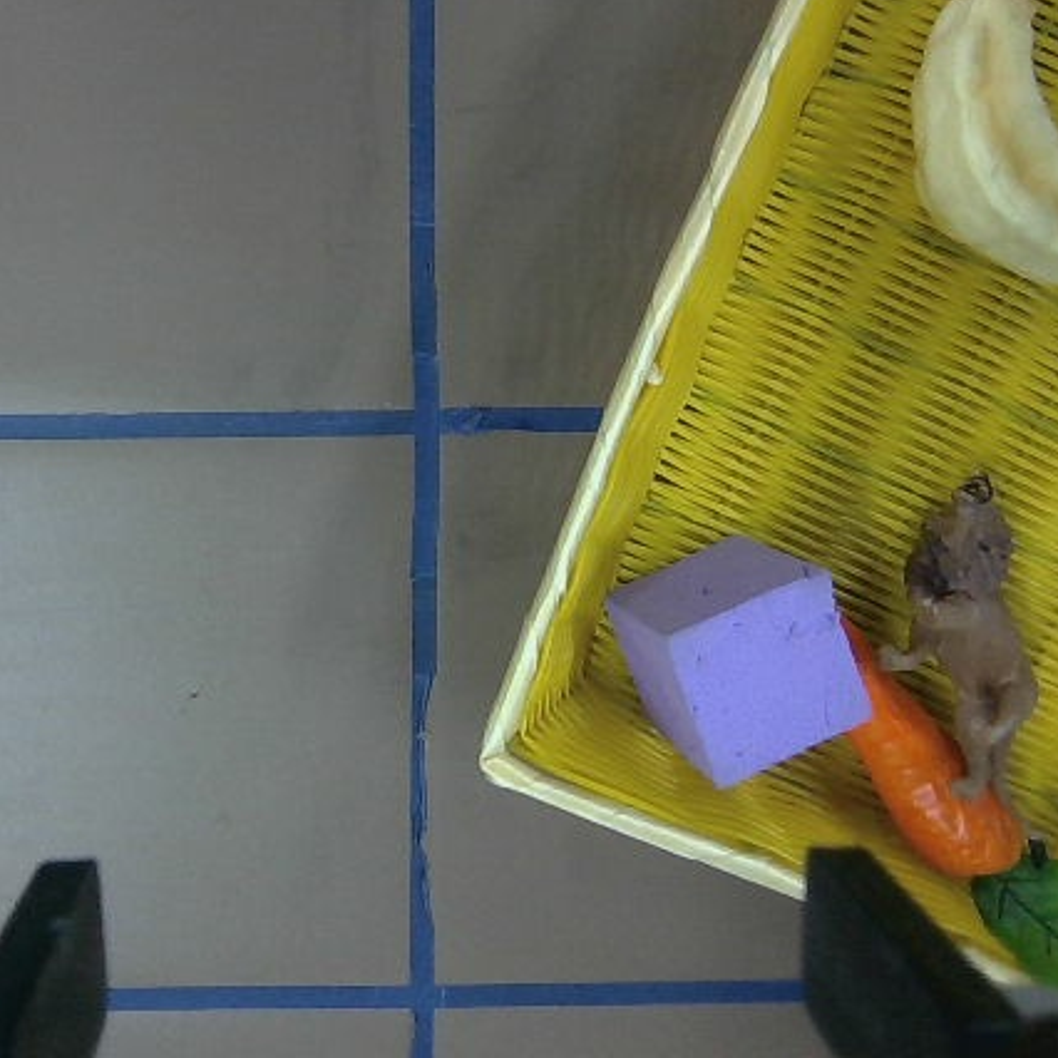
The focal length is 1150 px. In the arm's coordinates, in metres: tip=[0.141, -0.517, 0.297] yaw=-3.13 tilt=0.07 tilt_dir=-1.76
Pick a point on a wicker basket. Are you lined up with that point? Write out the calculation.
Wicker basket: at (833, 363)
Where the gripper would land: (388, 581)
Gap right in the picture ~ 0.173 m
Gap up in the picture ~ 0.082 m
Picture right, in the arm's axes = (cos(yaw), sin(yaw)) = (cos(-3.13), sin(-3.13)) = (-1.000, -0.012)
Picture up, in the arm's axes = (-sin(yaw), cos(yaw)) = (0.012, -1.000)
Move = gap right * picture right + gap up * picture up = 0.173 * (-1.000, -0.012) + 0.082 * (0.012, -1.000) = (-0.172, -0.084) m
New position = tip + move = (0.141, -0.517) + (-0.172, -0.084) = (-0.031, -0.601) m
Distance to move = sqrt((-0.172)**2 + (-0.084)**2) = 0.191 m
Lined up (within 0.02 m)? 0.191 >= 0.02, so no
